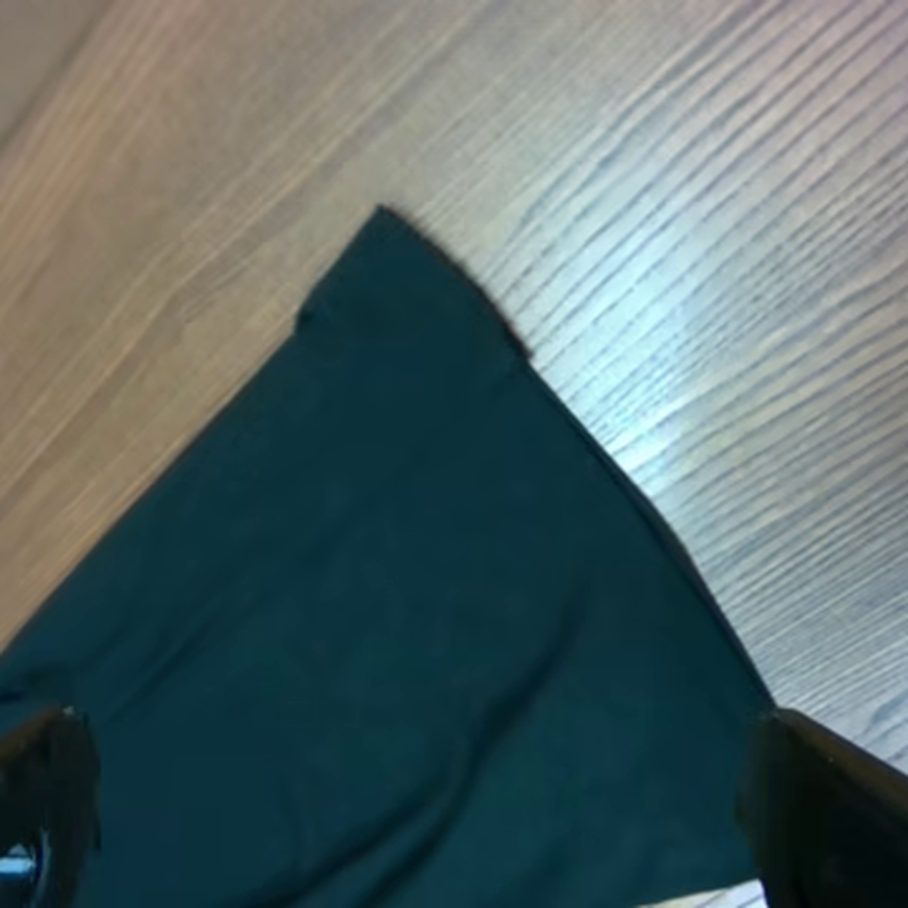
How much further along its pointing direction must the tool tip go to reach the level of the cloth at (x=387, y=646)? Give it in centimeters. 29.5
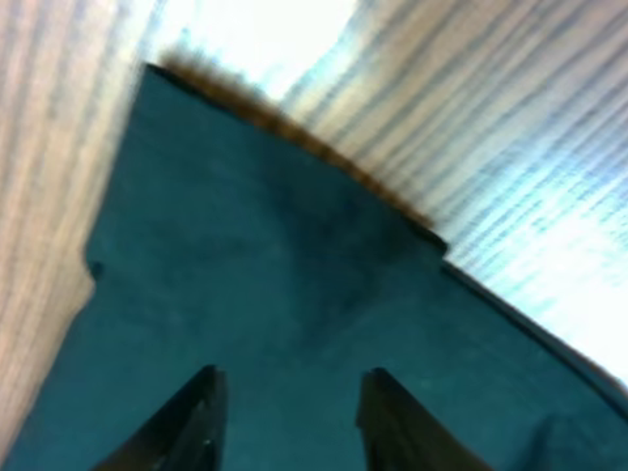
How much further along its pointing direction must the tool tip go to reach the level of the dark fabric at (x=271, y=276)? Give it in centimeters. 6.5
